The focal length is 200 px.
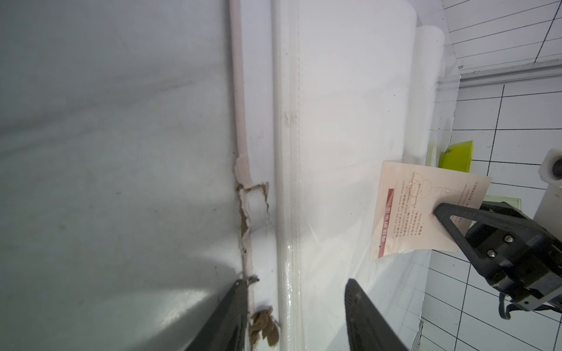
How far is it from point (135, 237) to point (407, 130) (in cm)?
26.1

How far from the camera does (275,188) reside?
102 mm

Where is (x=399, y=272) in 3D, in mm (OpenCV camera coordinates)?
(178, 147, 322)

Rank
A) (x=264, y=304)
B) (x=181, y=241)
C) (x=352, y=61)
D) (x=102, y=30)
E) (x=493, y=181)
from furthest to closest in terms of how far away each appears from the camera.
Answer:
1. (x=493, y=181)
2. (x=352, y=61)
3. (x=264, y=304)
4. (x=181, y=241)
5. (x=102, y=30)

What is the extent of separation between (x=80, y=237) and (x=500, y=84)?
0.821m

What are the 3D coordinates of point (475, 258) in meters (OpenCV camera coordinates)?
(0.196, 0.082, 0.208)

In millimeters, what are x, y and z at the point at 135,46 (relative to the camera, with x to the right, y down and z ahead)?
(-45, -35, 57)

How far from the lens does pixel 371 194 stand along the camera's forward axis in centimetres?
18.2

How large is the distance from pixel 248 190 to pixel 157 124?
0.043m

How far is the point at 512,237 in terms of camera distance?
7.50 inches

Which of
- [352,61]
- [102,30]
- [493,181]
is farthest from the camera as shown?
[493,181]

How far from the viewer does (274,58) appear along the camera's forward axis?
8.9cm

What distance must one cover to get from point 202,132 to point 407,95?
0.226 m

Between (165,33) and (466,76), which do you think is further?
(466,76)

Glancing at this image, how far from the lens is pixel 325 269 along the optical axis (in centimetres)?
14.7

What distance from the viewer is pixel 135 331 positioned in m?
0.066

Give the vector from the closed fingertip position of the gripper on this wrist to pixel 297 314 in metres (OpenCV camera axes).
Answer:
(0.005, 0.036, 0.035)

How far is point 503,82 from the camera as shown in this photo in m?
0.511

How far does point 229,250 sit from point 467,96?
779mm

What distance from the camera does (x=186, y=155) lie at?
7.0cm

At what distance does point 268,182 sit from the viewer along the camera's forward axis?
0.322ft

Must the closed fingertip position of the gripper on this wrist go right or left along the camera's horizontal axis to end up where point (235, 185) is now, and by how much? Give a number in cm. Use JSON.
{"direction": "left", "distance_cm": 2.3}

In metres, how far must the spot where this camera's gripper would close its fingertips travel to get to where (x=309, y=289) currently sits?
0.049

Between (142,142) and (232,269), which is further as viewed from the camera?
(232,269)

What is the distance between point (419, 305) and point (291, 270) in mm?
633

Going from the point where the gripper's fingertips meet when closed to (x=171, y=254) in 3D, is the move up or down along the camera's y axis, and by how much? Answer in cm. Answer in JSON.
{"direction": "up", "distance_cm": 2.4}

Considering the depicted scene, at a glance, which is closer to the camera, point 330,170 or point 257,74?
point 257,74
